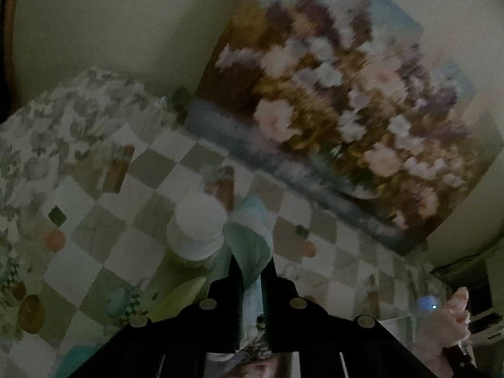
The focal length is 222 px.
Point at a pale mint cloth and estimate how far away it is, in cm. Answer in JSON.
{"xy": [250, 241], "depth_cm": 10.6}
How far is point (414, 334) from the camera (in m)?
0.338
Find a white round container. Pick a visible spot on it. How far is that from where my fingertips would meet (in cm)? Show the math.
Where the fingertips would meet: pixel (248, 262), depth ≈ 13.1 cm
White round container: pixel (197, 228), depth ≈ 19.2 cm
Forward = object depth - fingertip depth = 19.2 - 13.1 = 6.1 cm
Right of the fingertips ≈ -4.5 cm
Down from the fingertips ≈ -1.4 cm
Total distance = sqrt(forward^2 + right^2 + down^2) = sqrt(6.1^2 + (-4.5)^2 + (-1.4)^2) = 7.7 cm
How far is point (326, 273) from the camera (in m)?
0.338
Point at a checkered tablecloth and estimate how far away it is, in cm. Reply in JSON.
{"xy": [104, 217], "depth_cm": 25.2}
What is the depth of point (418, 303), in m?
0.385
